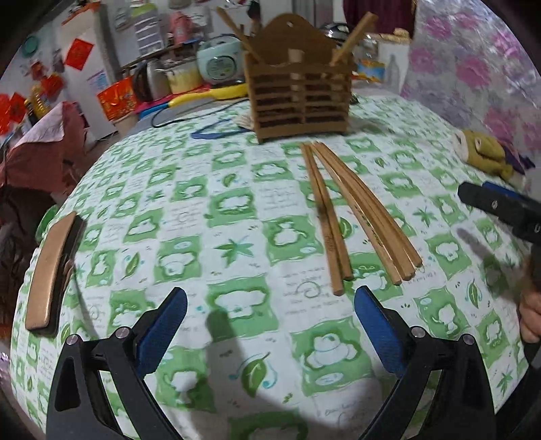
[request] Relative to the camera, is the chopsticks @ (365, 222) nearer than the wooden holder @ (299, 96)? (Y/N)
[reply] Y
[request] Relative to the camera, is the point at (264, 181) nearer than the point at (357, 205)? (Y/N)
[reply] N
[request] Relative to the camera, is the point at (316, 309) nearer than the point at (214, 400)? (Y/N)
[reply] N
